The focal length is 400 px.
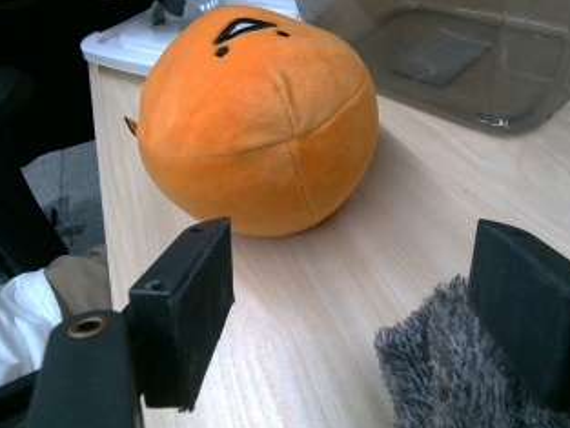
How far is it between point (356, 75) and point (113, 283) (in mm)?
182

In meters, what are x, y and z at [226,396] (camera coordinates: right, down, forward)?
(-0.026, 0.082, 0.179)

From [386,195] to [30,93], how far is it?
377 millimetres

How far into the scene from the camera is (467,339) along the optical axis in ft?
0.383

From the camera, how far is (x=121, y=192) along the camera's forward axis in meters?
0.301

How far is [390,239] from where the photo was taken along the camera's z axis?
0.684 feet

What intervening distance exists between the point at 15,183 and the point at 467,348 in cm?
49.0

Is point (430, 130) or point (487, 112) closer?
point (487, 112)

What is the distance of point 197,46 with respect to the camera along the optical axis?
0.171 meters

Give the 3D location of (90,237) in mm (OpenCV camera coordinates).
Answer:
(-648, 79, 1369)

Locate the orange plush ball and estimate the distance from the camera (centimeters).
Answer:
(259, 124), 15.3 centimeters

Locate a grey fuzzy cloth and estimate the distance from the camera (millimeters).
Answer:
[447,379], 111 millimeters

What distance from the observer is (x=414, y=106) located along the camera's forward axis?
0.272 metres

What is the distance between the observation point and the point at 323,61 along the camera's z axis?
162mm

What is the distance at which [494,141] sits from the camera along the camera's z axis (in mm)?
233

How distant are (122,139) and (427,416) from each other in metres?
0.316

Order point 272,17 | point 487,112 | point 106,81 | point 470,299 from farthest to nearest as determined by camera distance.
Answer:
1. point 106,81
2. point 487,112
3. point 272,17
4. point 470,299

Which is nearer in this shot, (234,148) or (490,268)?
(490,268)

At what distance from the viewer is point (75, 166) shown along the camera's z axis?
167.7cm
